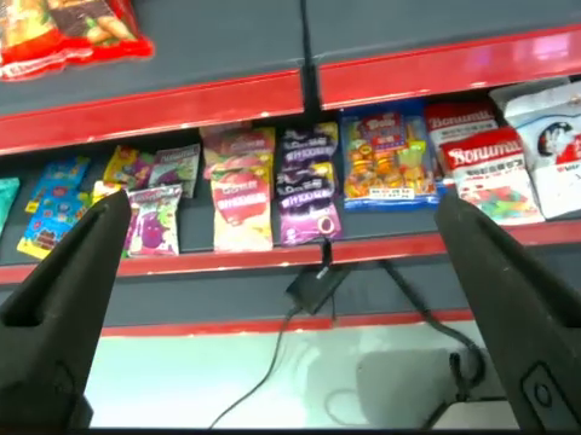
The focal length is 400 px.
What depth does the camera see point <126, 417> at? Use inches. 43.3 in
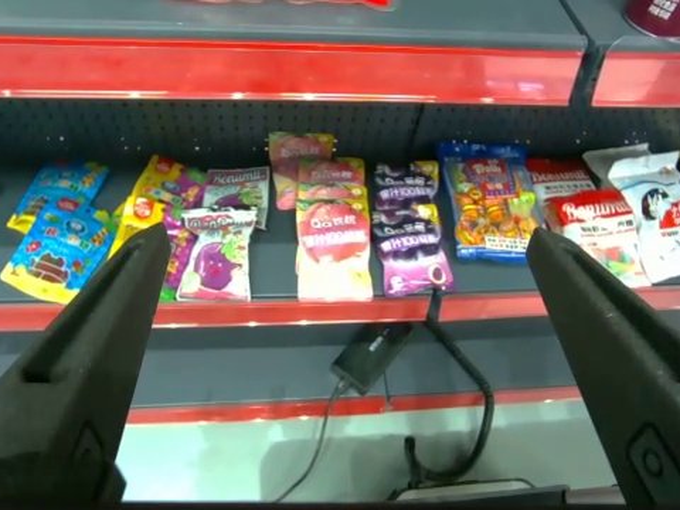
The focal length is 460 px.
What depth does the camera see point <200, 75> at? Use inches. 13.3 in
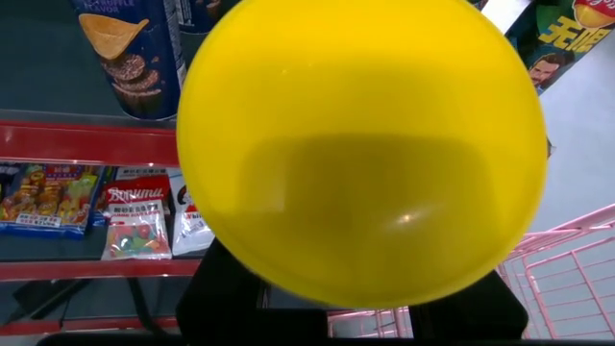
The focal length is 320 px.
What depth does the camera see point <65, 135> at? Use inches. 11.3 in
